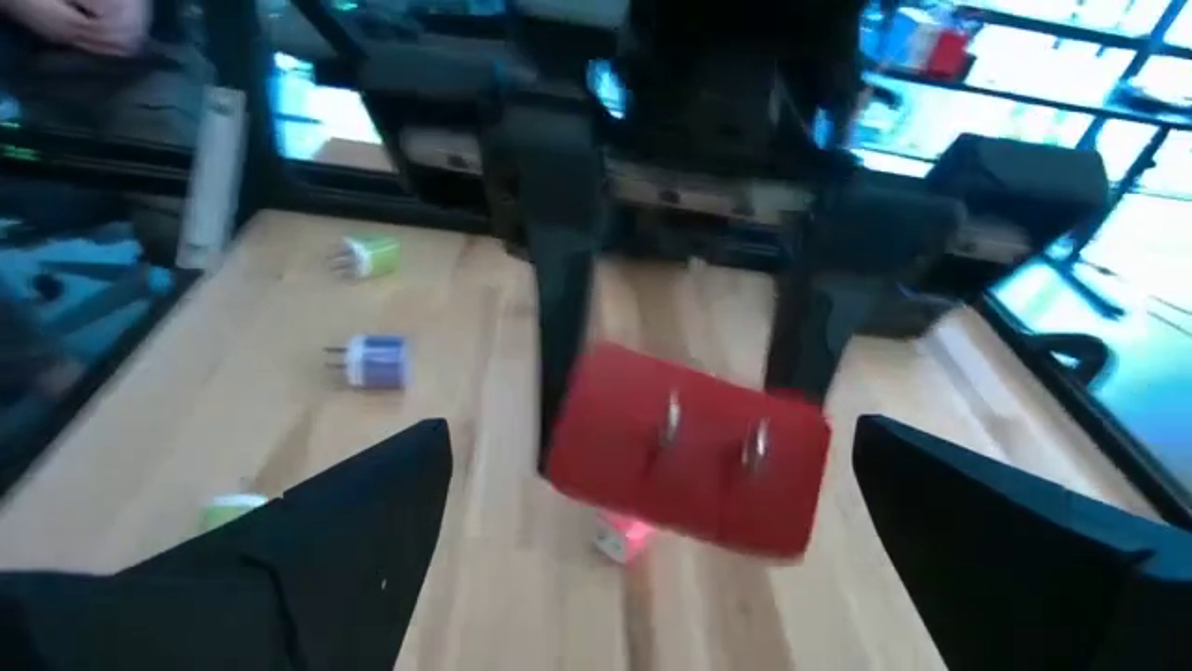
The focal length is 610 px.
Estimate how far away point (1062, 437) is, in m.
0.495
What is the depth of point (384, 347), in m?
0.398
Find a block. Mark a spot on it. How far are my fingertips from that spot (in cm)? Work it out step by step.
Where the fingertips would meet: pixel (668, 437), depth ≈ 10.9 cm
Block: pixel (690, 448), depth ≈ 10.5 cm
Forward = object depth − fingertip depth = 10.5 − 10.9 = -0.4 cm
Right of the fingertips ≈ 0.3 cm
Down from the fingertips ≈ 0.1 cm
Straight-line distance = √(forward² + right² + down²) = √((-0.4)² + 0.3² + 0.1²) = 0.5 cm
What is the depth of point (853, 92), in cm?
15.6
